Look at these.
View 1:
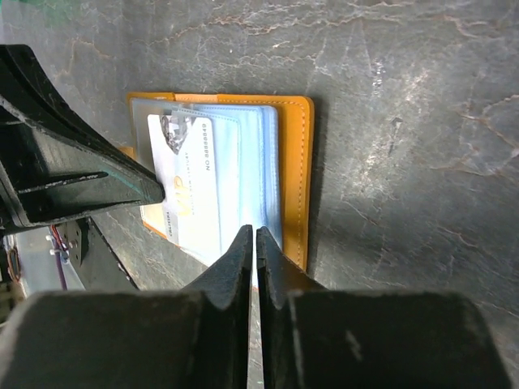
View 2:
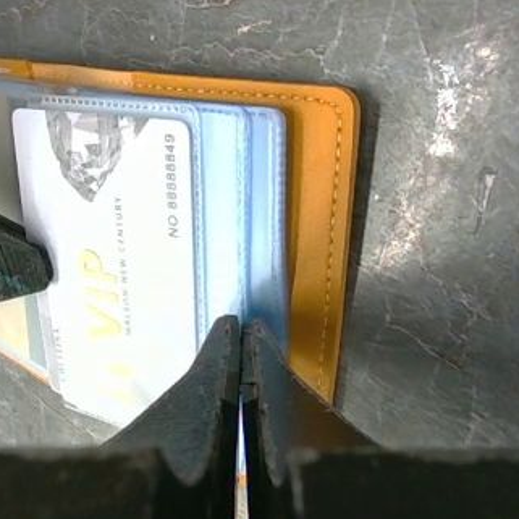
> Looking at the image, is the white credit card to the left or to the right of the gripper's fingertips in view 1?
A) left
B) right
A
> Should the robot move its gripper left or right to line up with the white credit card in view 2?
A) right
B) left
B
